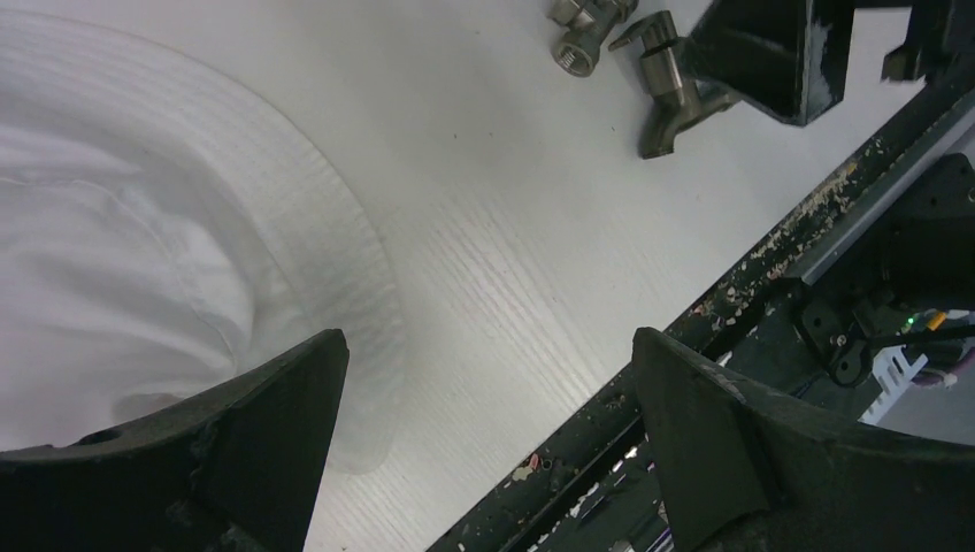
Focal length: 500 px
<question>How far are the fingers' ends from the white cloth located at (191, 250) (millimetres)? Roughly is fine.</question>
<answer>About 128 mm.</answer>
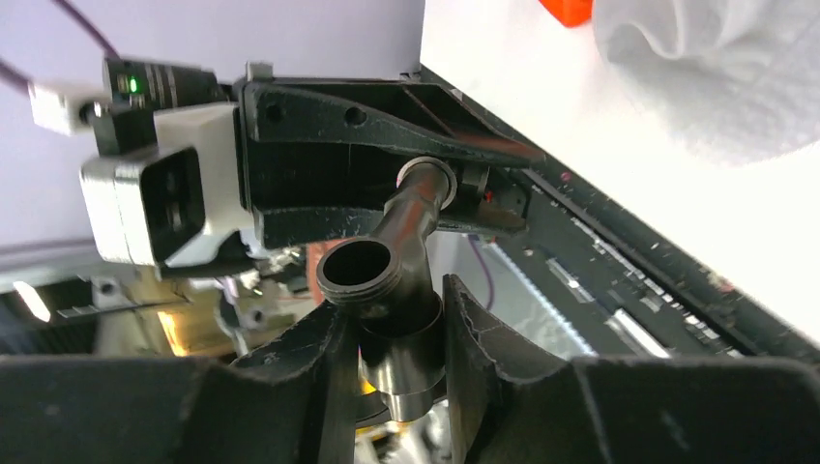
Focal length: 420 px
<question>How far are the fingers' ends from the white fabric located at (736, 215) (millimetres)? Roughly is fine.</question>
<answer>About 281 mm.</answer>
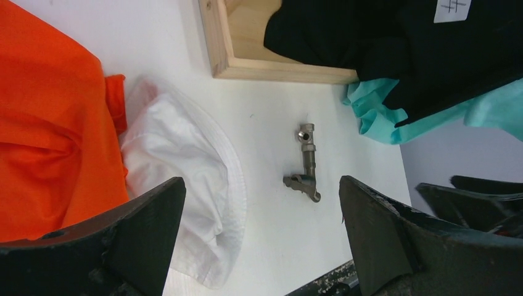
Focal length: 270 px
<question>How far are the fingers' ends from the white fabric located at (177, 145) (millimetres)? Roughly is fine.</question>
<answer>About 183 mm.</answer>
